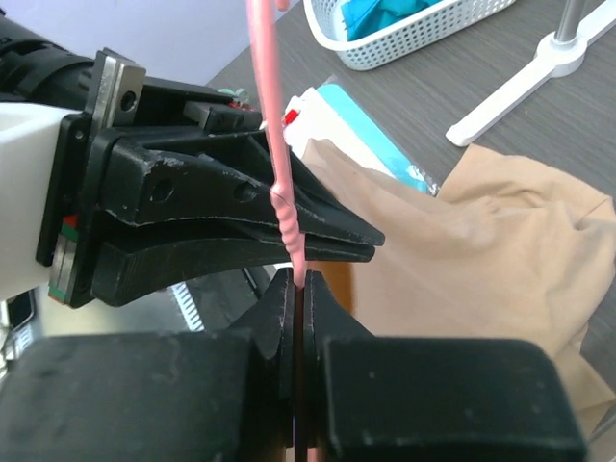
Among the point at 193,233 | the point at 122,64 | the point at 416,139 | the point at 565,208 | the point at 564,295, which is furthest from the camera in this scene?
the point at 416,139

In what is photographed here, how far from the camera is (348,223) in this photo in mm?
169

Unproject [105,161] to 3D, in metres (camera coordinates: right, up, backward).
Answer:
(-0.055, 0.019, -0.101)

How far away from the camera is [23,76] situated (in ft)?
0.433

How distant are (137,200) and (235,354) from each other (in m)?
0.080

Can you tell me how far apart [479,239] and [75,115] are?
1.460ft

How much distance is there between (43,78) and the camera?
0.131 meters

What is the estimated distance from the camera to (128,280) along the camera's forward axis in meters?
0.115

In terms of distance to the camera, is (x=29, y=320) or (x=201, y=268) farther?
(x=29, y=320)

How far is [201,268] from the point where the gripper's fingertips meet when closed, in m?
0.039

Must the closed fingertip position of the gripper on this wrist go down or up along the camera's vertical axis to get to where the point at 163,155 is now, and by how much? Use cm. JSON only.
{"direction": "up", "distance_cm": 3.9}

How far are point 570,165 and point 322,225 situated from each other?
0.458m

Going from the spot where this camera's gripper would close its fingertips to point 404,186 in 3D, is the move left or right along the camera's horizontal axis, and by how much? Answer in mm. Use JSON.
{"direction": "right", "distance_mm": 129}

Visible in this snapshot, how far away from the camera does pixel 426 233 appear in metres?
0.461

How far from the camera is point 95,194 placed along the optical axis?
0.104 m

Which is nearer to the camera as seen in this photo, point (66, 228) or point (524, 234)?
point (66, 228)

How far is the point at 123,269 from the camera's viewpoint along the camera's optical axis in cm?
11.2

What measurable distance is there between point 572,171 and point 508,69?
185mm

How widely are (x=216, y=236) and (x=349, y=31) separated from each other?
0.567 metres

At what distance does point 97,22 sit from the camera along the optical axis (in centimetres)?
64.7

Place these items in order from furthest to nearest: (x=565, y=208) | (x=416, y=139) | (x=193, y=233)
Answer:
(x=416, y=139) → (x=565, y=208) → (x=193, y=233)

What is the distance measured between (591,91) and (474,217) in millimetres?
233

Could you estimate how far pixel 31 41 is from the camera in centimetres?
14.1

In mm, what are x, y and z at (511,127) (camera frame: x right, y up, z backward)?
(280, 143, -517)

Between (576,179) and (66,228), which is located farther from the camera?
(576,179)

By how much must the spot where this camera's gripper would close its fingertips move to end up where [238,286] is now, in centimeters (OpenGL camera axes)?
(-11.1, -7.1, -45.5)

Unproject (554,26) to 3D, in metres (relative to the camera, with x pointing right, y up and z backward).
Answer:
(0.357, 0.297, -0.542)
